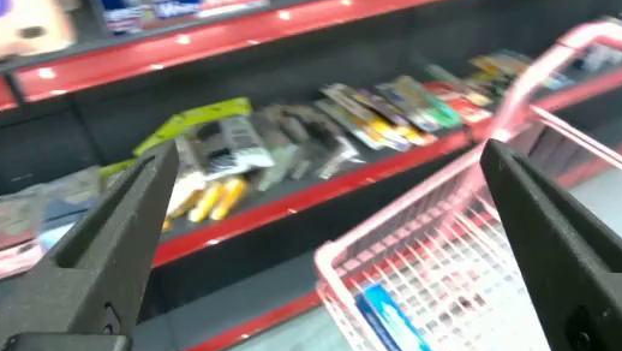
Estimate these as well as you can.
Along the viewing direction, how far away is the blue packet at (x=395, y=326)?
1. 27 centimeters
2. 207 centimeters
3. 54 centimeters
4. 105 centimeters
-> 3
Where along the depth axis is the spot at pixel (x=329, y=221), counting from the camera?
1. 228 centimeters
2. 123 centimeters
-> 2
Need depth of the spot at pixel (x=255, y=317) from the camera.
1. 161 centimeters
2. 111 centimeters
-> 2
